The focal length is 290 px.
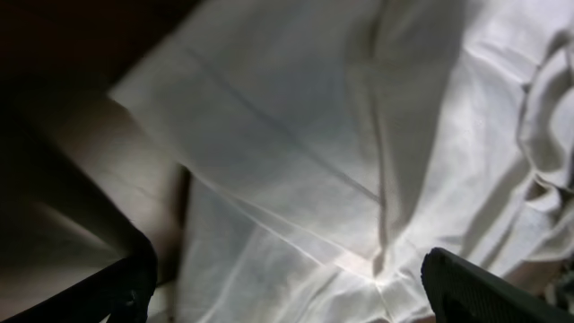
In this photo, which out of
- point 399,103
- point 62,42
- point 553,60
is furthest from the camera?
point 553,60

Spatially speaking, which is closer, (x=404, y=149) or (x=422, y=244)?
(x=404, y=149)

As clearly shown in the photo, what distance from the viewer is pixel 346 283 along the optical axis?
13.8 centimetres

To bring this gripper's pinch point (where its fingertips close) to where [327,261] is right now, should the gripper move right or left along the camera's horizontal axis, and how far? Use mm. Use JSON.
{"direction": "right", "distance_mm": 18}

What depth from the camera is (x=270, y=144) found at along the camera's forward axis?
93 millimetres

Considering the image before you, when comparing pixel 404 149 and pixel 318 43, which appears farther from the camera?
pixel 404 149

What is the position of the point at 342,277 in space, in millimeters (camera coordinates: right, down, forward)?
(25, 54, 135)

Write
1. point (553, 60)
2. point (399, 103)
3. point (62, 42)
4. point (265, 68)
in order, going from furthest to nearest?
point (553, 60) > point (399, 103) > point (265, 68) > point (62, 42)

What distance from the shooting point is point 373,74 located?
3.72 inches

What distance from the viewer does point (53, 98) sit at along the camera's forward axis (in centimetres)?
6.3

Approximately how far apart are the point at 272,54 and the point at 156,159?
4.3 centimetres

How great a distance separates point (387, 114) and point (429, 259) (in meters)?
0.05

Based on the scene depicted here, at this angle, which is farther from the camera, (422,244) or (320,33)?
(422,244)

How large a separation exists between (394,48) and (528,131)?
0.326ft

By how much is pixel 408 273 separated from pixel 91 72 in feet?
0.50

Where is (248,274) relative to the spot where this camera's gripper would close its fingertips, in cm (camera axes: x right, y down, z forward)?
(-1.5, 1.2, 2.1)

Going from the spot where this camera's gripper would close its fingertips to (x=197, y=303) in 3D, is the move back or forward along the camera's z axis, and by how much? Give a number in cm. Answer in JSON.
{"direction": "forward", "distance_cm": 2.0}

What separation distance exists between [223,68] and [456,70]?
0.276 feet

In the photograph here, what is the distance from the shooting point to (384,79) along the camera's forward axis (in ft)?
0.32

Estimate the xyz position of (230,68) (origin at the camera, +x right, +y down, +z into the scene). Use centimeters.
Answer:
(-1.5, -2.4, 7.6)

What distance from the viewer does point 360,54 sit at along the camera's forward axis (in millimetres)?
89

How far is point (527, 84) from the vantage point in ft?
0.42

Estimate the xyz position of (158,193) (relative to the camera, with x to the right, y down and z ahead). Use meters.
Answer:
(-0.039, 0.009, 0.086)

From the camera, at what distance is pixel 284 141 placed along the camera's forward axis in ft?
0.31

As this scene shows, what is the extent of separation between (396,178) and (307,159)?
4.3 centimetres

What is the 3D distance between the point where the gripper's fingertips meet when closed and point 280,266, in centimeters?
2.6

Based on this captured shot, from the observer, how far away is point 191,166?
0.281 ft
